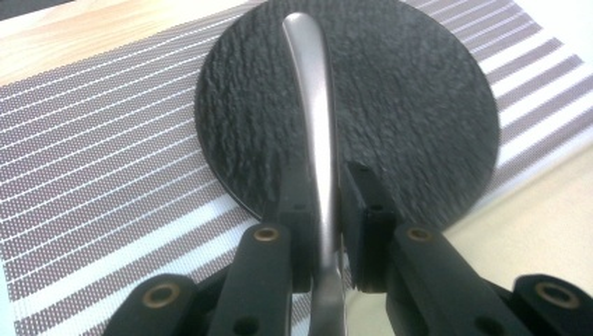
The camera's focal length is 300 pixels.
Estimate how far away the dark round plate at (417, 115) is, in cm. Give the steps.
True span ≈ 20.8 cm
Edges: (196, 100), (497, 118)
Apparent span = √((497 − 196)² + (118 − 100)²) = 302 px
Distance = focal length × true span / apparent span = 300 × 20.8 / 302 = 20.7 cm
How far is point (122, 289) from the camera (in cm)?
17.3
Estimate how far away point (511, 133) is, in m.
0.230
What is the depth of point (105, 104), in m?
0.218
